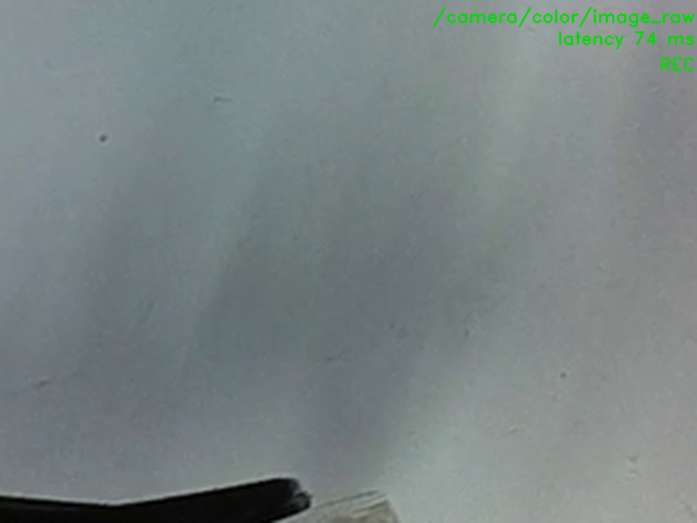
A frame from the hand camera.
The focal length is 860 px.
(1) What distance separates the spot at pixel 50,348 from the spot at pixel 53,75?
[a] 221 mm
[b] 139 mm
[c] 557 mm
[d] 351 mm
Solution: b
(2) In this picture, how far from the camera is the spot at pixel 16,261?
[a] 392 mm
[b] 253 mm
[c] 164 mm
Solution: a
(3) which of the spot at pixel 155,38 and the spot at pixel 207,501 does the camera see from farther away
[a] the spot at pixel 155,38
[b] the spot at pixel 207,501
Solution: a
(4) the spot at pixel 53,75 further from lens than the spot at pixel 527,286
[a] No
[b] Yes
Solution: b
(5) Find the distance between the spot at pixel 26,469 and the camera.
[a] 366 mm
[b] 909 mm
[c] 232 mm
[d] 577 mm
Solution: a
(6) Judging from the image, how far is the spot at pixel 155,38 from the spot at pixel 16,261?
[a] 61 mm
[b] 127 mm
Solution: b
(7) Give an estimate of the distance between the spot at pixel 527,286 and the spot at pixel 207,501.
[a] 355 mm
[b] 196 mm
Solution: b
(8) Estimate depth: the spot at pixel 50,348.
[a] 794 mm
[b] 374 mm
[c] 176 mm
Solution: b
